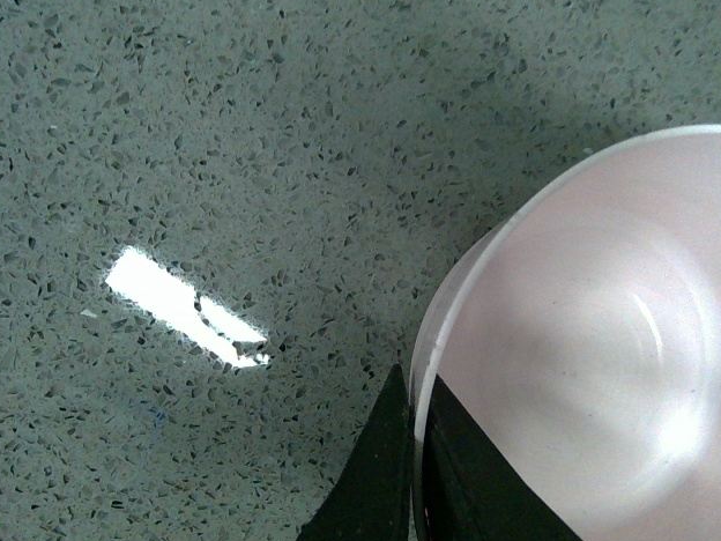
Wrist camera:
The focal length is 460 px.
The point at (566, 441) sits 0.134 metres from the camera.
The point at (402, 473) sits 0.068 metres from the camera.
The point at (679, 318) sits 0.133 metres from the camera.
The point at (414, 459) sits 0.080 metres from the camera.
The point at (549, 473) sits 0.133 metres from the camera.
